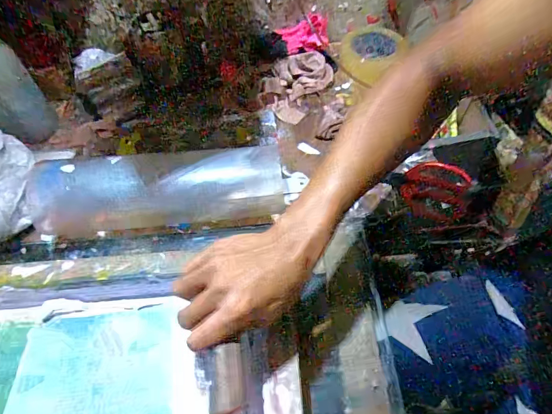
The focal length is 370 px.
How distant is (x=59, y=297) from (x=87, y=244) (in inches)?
3.22

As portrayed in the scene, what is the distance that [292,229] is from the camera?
0.34m

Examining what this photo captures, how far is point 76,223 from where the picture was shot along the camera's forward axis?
18.75 inches

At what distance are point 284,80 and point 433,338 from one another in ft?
1.46

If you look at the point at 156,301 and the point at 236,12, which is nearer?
the point at 156,301

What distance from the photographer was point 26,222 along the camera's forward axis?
1.576 feet

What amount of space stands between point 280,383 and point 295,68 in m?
0.49

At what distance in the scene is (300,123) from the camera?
1.964 feet

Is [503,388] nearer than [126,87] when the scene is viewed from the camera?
Yes

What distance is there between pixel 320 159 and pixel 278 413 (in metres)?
0.35

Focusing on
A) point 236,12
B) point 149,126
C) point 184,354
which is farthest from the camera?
point 236,12

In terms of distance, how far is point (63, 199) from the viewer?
1.482ft

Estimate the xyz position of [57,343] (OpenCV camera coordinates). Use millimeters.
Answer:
(-240, 150, 407)

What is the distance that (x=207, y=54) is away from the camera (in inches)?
26.70

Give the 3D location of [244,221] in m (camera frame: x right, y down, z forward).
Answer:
(-0.043, 0.020, 0.501)

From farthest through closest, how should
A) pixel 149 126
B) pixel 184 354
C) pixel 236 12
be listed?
pixel 236 12 → pixel 149 126 → pixel 184 354

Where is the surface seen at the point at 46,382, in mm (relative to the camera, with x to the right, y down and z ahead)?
(-238, 182, 385)

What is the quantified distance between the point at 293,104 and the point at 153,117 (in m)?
0.23

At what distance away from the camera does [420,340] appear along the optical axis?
1.458ft

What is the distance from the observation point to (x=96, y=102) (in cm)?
58.5

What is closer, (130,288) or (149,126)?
(130,288)

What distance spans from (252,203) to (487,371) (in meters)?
0.34

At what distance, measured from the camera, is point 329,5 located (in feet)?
2.21
